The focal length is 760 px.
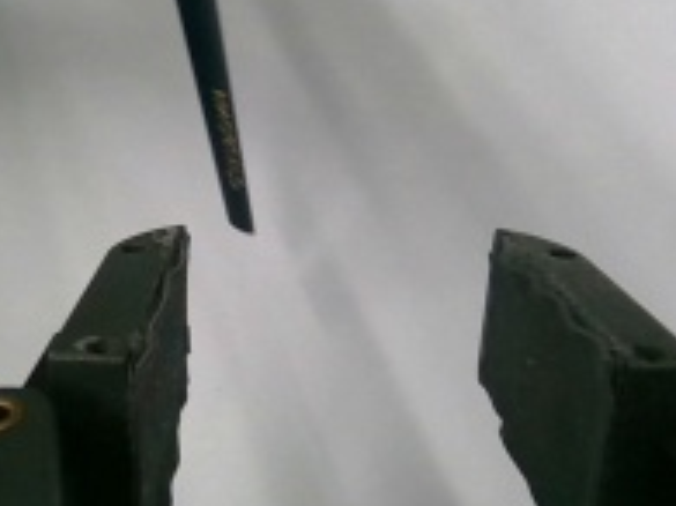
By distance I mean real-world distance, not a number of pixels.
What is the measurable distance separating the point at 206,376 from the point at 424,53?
4.65 inches

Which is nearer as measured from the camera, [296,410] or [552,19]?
[296,410]

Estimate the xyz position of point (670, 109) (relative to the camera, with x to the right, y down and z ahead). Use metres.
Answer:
(0.089, -0.039, 0.212)

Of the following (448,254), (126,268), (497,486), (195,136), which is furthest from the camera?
(195,136)

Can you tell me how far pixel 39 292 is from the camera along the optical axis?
19.4 centimetres

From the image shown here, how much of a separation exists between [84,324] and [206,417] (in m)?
0.10

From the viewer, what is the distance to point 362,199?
7.98 inches

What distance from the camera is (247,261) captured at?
0.20 m

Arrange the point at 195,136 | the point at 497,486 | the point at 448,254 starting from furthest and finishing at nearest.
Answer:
the point at 195,136
the point at 448,254
the point at 497,486

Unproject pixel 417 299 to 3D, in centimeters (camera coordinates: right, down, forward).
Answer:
(1.9, 1.1, 18.6)

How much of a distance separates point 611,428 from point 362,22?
0.621 feet

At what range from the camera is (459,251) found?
0.19 metres

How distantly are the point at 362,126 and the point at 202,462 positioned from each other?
0.10 m

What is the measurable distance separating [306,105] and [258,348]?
7.9cm

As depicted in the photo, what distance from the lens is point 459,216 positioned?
198mm

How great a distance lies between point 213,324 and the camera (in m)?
0.19

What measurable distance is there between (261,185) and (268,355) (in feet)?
0.17

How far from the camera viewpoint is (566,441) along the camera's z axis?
82mm

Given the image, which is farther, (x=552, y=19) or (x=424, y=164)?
(x=552, y=19)

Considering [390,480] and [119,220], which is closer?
[390,480]

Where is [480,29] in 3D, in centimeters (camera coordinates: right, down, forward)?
(4.3, -6.8, 23.3)

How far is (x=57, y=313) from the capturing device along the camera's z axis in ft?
0.62

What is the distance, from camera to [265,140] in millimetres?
217
